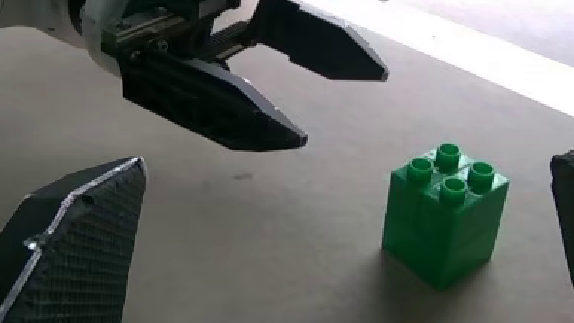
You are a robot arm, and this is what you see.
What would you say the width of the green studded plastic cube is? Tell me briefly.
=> Somewhere near 42 mm.
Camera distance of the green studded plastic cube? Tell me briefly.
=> Roughly 201 mm.
